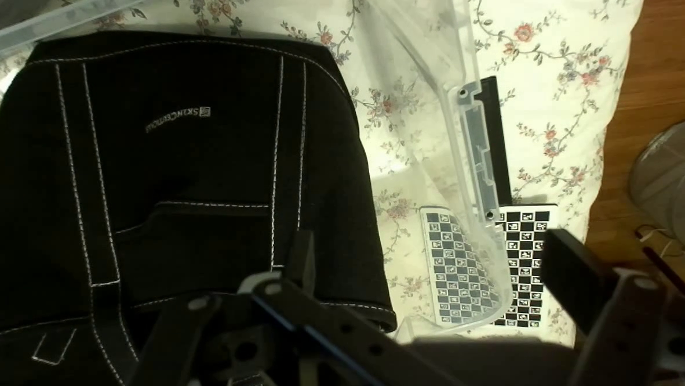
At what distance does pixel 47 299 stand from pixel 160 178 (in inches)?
5.73

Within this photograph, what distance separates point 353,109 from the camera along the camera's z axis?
523mm

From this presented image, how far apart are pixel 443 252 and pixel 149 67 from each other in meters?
0.508

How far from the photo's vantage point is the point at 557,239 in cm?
14.8

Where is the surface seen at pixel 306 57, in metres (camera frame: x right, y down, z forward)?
(-0.040, -0.150, 0.471)

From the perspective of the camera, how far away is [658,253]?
182.2 centimetres

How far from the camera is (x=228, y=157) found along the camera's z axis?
15.13 inches

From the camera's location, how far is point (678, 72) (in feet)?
4.624

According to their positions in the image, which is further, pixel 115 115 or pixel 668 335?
pixel 115 115

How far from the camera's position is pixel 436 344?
0.305 ft

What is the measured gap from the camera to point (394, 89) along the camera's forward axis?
551 mm

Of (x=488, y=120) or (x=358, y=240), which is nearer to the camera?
(x=488, y=120)

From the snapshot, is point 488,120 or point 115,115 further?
point 115,115

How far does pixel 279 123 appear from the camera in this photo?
0.404 meters

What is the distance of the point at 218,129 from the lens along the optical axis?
15.42 inches

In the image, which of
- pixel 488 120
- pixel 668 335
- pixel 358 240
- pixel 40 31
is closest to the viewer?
pixel 668 335

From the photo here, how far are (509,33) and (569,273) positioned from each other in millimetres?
437

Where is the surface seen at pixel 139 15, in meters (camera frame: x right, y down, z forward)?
(-0.228, -0.198, 0.482)

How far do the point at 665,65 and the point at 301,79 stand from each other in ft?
4.914

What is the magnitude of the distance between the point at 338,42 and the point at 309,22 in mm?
42

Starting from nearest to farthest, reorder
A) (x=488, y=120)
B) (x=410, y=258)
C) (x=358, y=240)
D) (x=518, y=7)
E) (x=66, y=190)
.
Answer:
1. (x=488, y=120)
2. (x=358, y=240)
3. (x=66, y=190)
4. (x=518, y=7)
5. (x=410, y=258)

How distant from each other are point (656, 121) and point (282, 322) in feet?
6.005

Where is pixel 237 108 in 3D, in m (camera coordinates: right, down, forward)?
(-0.099, -0.080, 0.403)
